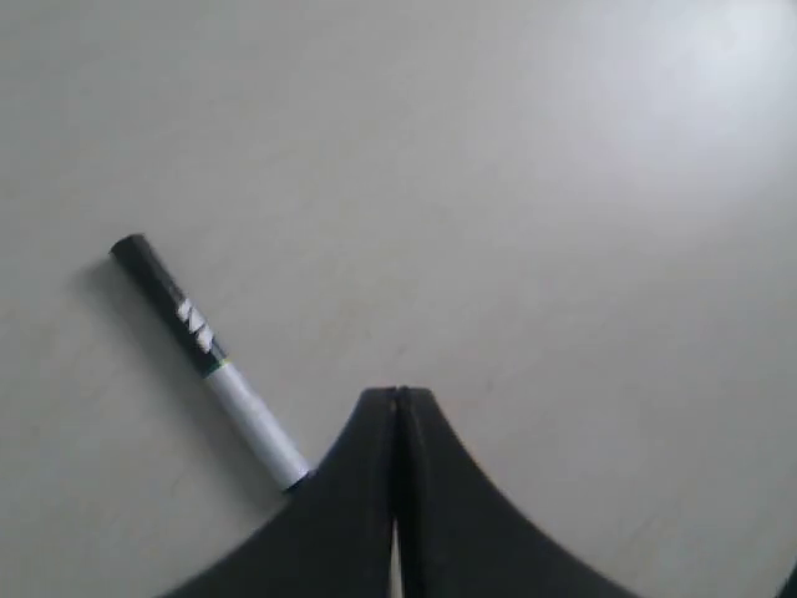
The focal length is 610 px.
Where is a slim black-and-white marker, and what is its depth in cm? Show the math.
Position in the image: (133, 252)
Edges: (198, 370), (224, 351)
Apparent size = sqrt((224 - 198)^2 + (370 - 351)^2) = 32 px
Actual size ≈ 1.5 cm
Depth = focal length * actual size / apparent size = 610 * 1.5 / 32 = 28.6 cm
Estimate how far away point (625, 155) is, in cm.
40.8
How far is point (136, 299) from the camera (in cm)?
29.7
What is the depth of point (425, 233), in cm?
35.0
